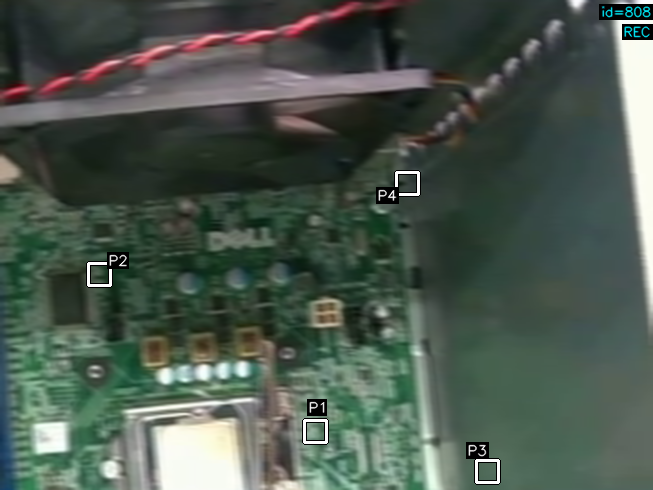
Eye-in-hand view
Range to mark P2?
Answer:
approx. 0.268 m
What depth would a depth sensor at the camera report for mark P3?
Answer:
approx. 0.242 m
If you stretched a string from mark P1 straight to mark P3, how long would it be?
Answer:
approx. 0.067 m
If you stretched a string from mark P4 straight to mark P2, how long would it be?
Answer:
approx. 0.131 m
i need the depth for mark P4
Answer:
approx. 0.302 m
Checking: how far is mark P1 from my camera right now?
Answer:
approx. 0.275 m
